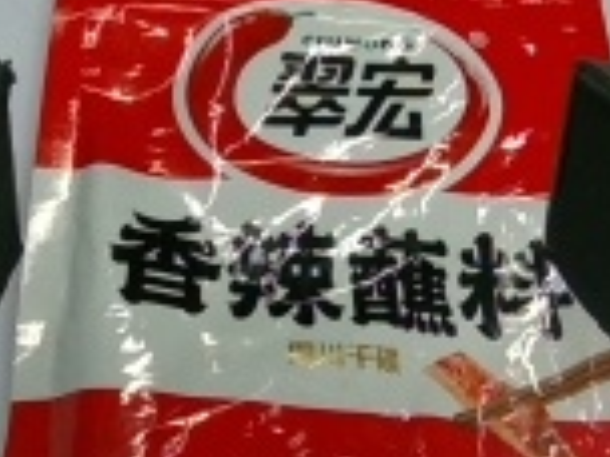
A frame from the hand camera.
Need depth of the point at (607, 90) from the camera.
about 0.099 m
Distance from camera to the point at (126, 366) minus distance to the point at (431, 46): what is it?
about -0.053 m
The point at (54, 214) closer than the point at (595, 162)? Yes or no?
no
